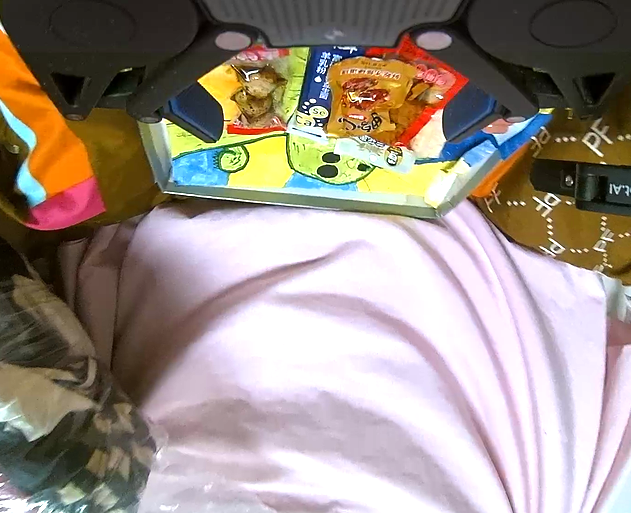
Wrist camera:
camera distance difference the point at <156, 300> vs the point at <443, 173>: 0.058m.
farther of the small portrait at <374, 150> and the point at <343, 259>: The point at <343, 259>.
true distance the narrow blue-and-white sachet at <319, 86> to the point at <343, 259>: 0.223m.
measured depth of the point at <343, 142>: 0.326m.
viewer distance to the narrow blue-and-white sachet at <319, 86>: 0.234m.
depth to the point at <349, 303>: 0.418m.
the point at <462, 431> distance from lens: 0.402m.
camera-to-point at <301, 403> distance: 0.427m.
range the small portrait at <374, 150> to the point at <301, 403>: 0.326m.
